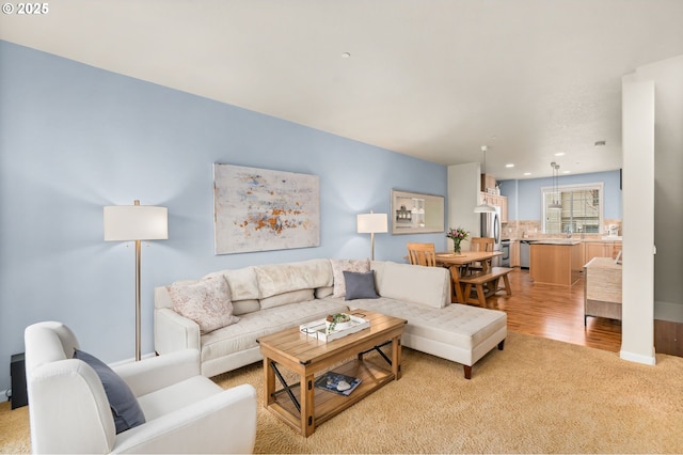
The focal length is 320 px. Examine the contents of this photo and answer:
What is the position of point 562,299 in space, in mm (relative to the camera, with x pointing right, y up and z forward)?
(3718, -1209, 5391)

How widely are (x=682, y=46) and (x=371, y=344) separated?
131 inches

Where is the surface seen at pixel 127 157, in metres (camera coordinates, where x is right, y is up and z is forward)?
(-1.93, 0.63, 2.90)

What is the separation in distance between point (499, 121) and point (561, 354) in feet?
9.23

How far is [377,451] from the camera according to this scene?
183 cm

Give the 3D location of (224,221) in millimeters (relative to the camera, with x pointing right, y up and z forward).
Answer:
(-1275, 64, 3504)

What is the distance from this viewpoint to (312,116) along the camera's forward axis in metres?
4.01

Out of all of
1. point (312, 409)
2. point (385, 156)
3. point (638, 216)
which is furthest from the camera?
point (385, 156)

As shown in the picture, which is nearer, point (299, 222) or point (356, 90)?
point (356, 90)

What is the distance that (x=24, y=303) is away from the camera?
244 centimetres

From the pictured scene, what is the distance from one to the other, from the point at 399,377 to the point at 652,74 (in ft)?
11.2

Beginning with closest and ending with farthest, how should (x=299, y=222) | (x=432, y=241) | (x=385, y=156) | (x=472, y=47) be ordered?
1. (x=472, y=47)
2. (x=299, y=222)
3. (x=385, y=156)
4. (x=432, y=241)

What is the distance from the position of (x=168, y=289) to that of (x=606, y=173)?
395 inches

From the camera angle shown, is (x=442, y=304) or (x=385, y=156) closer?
(x=442, y=304)

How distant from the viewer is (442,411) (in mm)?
2207

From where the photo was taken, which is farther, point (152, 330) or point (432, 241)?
point (432, 241)

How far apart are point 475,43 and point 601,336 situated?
3.47m

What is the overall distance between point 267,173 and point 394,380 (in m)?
2.63

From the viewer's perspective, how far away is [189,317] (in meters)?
2.67

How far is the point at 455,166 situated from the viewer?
23.8 ft

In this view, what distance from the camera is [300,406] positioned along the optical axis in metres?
2.11

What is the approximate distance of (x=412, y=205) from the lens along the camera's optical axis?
20.7ft

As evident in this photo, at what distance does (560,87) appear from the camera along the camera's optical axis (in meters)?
3.17
